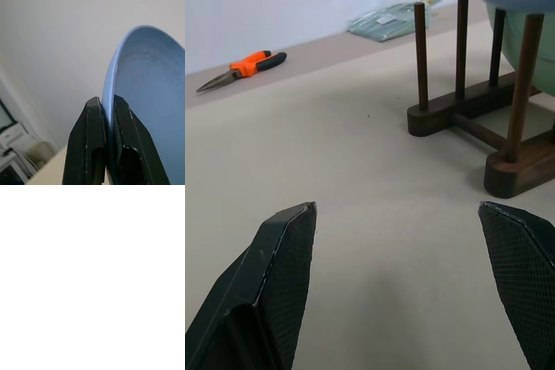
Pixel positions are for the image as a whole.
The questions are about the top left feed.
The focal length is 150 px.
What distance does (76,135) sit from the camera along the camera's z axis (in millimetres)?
64

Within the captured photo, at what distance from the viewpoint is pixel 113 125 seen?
71 mm

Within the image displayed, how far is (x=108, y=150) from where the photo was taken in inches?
2.70

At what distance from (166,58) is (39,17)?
878 mm

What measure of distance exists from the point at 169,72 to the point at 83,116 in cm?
15.1

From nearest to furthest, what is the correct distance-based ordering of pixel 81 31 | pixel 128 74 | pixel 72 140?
pixel 72 140 < pixel 128 74 < pixel 81 31

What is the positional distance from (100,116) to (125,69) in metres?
0.075

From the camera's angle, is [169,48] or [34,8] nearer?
[169,48]

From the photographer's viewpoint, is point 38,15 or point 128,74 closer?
point 128,74

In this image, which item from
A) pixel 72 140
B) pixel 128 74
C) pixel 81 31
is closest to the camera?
pixel 72 140

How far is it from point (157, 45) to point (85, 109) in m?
0.127

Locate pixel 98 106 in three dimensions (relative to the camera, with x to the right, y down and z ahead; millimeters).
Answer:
(3, 7, 75)

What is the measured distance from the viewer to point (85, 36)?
0.791m

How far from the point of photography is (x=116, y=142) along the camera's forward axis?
0.066 metres

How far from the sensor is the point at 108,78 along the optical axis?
8.4 cm

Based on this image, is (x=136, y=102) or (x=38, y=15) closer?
(x=136, y=102)

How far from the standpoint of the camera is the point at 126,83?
133 mm

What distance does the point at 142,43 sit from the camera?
0.147 m

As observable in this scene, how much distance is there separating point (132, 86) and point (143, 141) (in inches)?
3.23

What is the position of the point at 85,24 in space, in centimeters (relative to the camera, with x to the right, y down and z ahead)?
(-3.6, -34.9, 77.2)

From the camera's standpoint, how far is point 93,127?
0.213 feet

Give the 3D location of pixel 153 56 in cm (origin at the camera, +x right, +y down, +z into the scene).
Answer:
(6.5, -3.8, 16.3)
